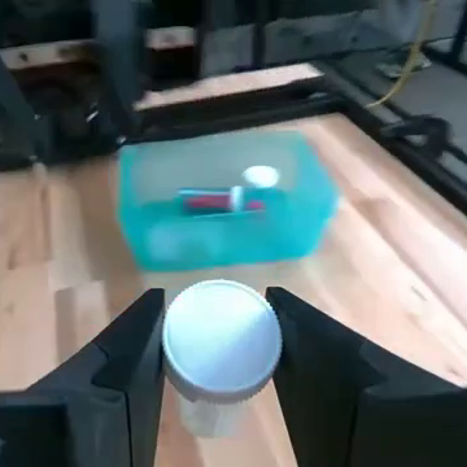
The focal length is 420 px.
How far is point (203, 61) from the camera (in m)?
0.20
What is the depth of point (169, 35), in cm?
20.8
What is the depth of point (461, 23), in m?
2.71
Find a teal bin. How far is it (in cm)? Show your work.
Pixel: (182, 239)
Edge pixels: (118, 210), (334, 188)
Span in pixels = √((334 - 118)² + (210 - 188)²) = 217 px
True span ≈ 18.0 cm
Distance from the camera = focal length · true span / span in pixels = 420 · 18.0 / 217 = 34.8 cm
